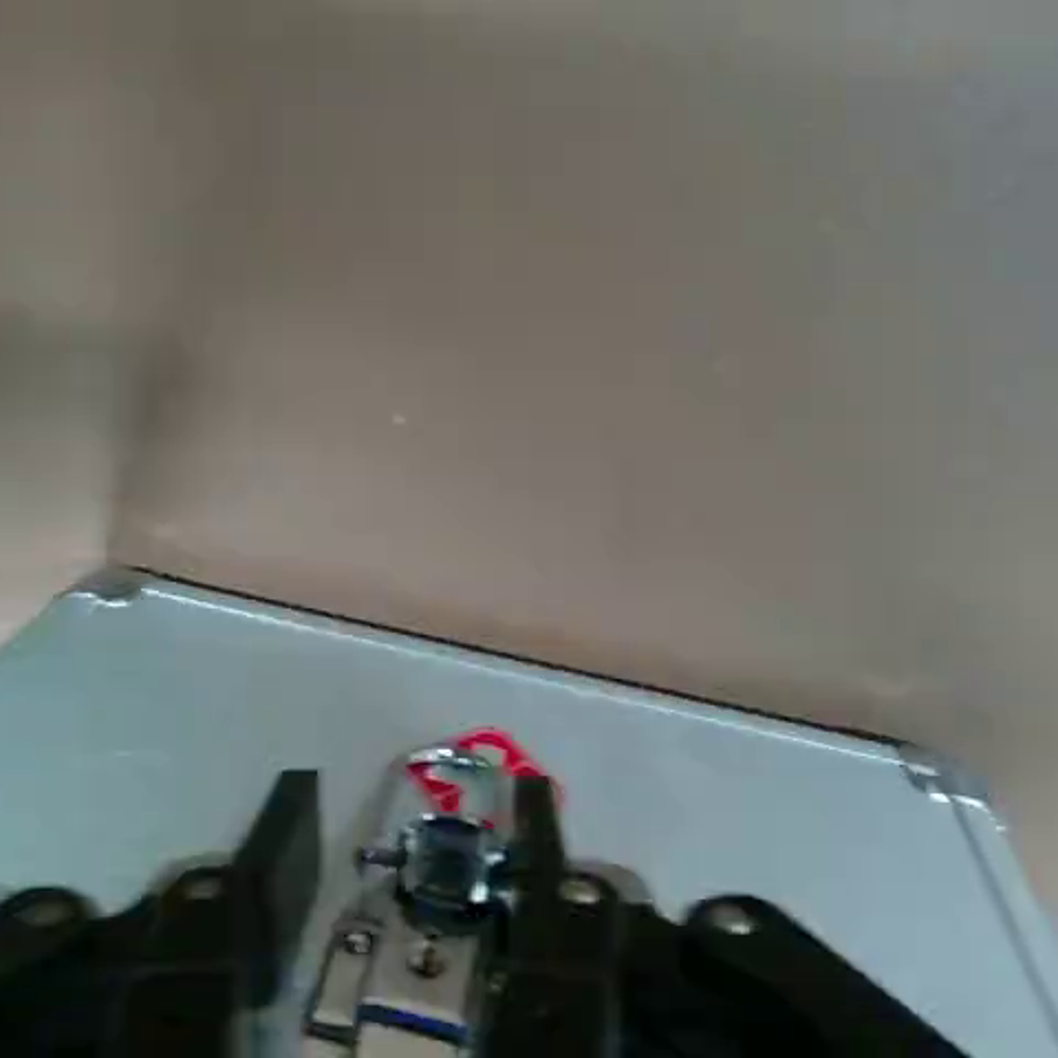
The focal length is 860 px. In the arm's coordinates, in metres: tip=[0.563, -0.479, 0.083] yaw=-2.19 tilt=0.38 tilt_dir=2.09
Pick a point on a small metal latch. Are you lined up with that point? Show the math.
Small metal latch: pixel (448, 860)
Going straight down, the gripper lands at: (417, 818)
Offset right in the picture ≈ 0.007 m
Offset up in the picture ≈ -0.001 m
Picture right, in the arm's axes = (cos(yaw), sin(yaw)) = (cos(-2.19), sin(-2.19)) = (-0.580, -0.814)
Picture up, in the arm's axes = (-sin(yaw), cos(yaw)) = (0.814, -0.580)
Move = offset right × picture right + offset up × picture up = 0.007 × (-0.580, -0.814) + (-0.001) × (0.814, -0.580) = (-0.005, -0.005) m
New position = tip + move = (0.563, -0.479) + (-0.005, -0.005) = (0.558, -0.484) m
Distance to move = √((-0.005)² + (-0.005)²) = 0.007 m
Lined up (within 0.02 m)? 0.007 < 0.02, so yes
